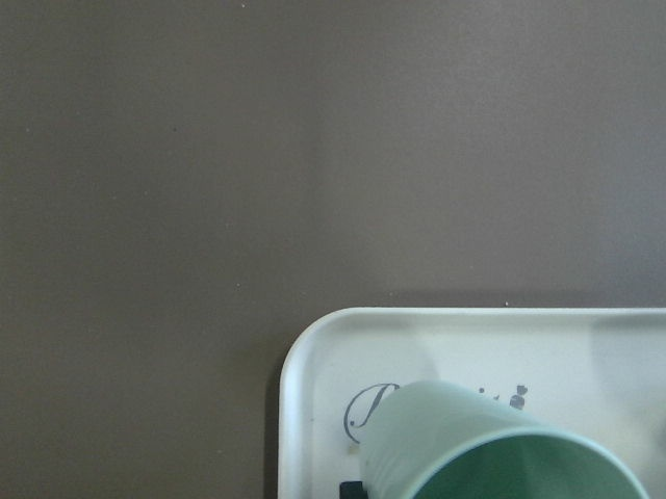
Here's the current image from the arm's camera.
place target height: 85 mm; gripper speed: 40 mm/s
**Question:** Camera-to-tray at <312, 395> range? Round it.
**Answer:** Roughly 0.22 m.

**Question:** Pixel <574, 426> — depth? Round it.
**Answer:** It's about 0.23 m away.

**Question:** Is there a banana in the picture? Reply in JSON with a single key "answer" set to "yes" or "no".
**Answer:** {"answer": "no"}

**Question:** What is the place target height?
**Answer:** The place target height is 85 mm.

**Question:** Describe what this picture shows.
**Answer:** A pale green cup is at the bottom of the view, over a white tray with dark decorative lettering on a plain grey-brown surface.

**Question:** What is the distance between the camera and pixel <343, 181>? Round it.
**Answer:** Pixel <343, 181> sits about 0.23 m away.

